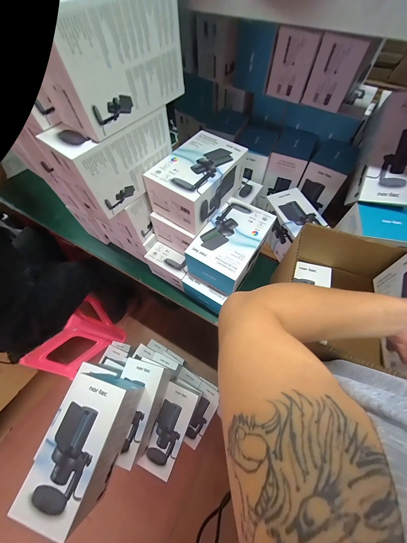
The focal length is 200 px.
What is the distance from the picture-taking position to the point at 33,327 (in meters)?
0.776

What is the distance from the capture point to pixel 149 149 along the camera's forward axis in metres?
0.449

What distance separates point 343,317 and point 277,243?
0.448 m

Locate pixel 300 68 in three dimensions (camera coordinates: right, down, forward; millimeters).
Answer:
(276, -578, 576)

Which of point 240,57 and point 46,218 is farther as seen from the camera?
point 46,218

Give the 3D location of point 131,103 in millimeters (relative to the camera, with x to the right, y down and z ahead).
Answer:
(-129, -304, 366)

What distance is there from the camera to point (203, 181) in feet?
1.493

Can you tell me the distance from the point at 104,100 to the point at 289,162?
1.736 feet

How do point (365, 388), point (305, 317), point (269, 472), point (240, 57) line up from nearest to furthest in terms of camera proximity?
1. point (269, 472)
2. point (365, 388)
3. point (305, 317)
4. point (240, 57)

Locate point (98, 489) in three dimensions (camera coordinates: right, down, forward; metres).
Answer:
(-0.224, 0.464, 0.431)

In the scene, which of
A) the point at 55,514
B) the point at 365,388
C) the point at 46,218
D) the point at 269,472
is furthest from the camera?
the point at 46,218

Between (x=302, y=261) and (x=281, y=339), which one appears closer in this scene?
(x=281, y=339)

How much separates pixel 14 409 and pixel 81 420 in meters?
1.202

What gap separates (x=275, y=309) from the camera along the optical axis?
0.250 metres

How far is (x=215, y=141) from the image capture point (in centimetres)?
52.8

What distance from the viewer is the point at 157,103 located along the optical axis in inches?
15.96

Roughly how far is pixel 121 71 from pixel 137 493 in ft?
5.131

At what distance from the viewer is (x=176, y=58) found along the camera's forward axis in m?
0.383

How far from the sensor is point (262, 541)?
0.296 ft

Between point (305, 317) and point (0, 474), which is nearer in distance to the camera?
point (305, 317)

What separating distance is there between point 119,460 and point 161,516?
86.1 centimetres

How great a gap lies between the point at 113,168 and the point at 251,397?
0.452 m

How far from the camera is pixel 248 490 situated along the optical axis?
0.109 meters
